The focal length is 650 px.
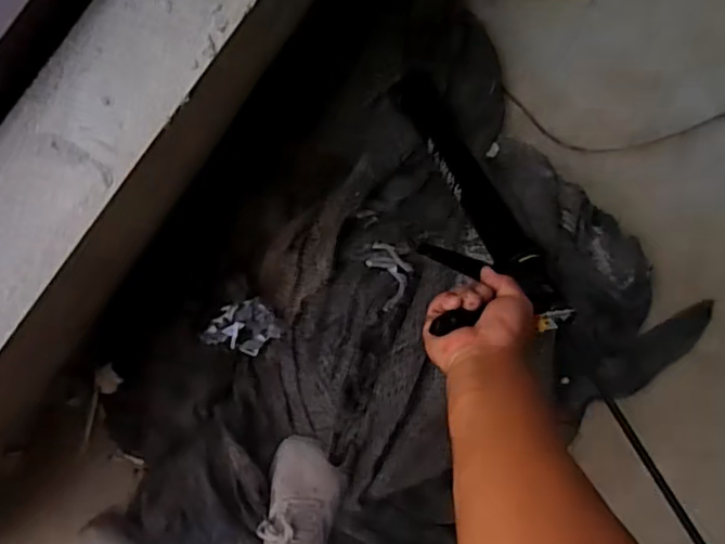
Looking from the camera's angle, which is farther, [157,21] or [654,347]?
[654,347]

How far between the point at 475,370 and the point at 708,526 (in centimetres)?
99.0

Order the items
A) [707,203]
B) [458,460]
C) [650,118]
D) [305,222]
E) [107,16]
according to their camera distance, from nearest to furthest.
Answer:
[458,460]
[107,16]
[305,222]
[650,118]
[707,203]

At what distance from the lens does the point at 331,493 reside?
3.379 feet

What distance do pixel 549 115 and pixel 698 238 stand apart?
0.402m

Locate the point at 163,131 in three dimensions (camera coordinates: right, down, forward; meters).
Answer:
(-0.186, -0.132, 0.617)

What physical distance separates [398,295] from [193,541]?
500mm

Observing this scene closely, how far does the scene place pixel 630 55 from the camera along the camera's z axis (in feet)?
3.606

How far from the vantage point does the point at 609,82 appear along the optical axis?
1062 millimetres

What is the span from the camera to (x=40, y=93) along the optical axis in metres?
0.598

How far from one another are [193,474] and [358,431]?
25.8 cm

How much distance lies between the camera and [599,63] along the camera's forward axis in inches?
41.67

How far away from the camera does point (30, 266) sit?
605 millimetres

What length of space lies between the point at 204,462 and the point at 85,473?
0.205 metres

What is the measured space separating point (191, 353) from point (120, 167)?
0.415 meters

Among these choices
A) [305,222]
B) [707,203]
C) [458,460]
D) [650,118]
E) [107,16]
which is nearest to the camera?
[458,460]

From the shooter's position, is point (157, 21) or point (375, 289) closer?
point (157, 21)

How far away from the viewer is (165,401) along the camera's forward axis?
39.01 inches

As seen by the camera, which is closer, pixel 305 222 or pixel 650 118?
pixel 305 222

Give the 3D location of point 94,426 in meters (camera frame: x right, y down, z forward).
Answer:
(-0.416, 0.240, 1.029)

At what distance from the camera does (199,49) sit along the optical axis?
613 mm

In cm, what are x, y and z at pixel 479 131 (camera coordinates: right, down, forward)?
(18.6, -22.2, 102.2)

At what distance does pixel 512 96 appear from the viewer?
3.483 feet
